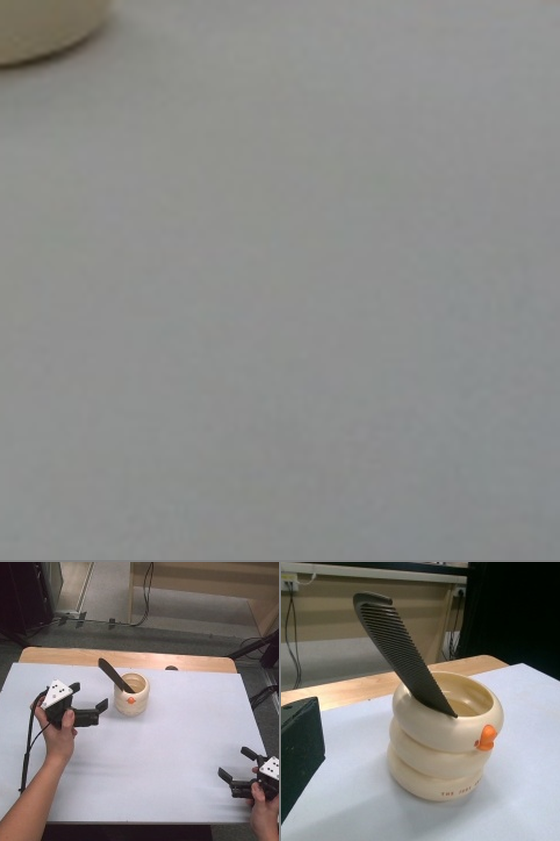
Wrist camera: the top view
- What is the distance between the camera and the point at x=154, y=25? In cm, please.
- Approx. 39.5cm
- Give me the depth of the point at x=525, y=186. In cm, please.
- Approx. 29.1cm
- Q: distance between the point at x=154, y=25 and the point at x=240, y=360? In cm, please.
- Approx. 21.5cm
- Say which is nearer to the lens: the point at x=240, y=360 or the point at x=424, y=227.
- The point at x=240, y=360
